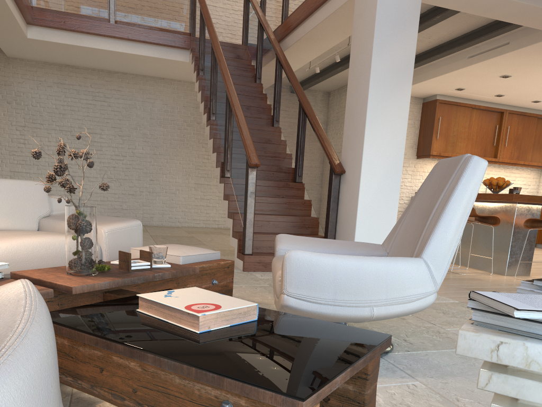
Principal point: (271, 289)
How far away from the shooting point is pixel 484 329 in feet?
3.21

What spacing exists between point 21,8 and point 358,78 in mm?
5008

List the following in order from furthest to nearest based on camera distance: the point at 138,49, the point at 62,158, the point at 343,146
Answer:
1. the point at 138,49
2. the point at 343,146
3. the point at 62,158

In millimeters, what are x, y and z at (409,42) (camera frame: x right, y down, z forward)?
(1268, -2265, 4228)

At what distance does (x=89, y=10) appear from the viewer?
715cm

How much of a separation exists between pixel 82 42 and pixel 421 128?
20.6 feet

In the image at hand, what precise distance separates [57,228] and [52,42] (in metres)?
5.47

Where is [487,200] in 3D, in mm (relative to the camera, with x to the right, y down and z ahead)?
(2518, -1033, 5361)

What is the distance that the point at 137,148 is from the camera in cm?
910

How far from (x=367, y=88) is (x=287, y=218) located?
1541 mm

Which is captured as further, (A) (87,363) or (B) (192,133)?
(B) (192,133)

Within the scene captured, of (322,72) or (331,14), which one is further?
(322,72)

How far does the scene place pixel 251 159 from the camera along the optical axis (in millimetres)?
4357

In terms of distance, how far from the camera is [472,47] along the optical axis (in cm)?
674

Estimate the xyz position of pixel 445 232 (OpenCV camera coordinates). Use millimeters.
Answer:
(791, -257, 2093)

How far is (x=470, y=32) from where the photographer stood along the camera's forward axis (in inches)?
241

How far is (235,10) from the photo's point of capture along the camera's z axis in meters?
9.14

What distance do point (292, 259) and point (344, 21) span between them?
4897mm

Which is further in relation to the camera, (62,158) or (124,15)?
(124,15)

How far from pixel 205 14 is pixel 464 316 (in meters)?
5.69

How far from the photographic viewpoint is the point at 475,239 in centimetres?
580

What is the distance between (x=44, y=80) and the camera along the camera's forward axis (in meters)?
8.37

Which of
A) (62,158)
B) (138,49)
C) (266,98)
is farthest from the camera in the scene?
(138,49)
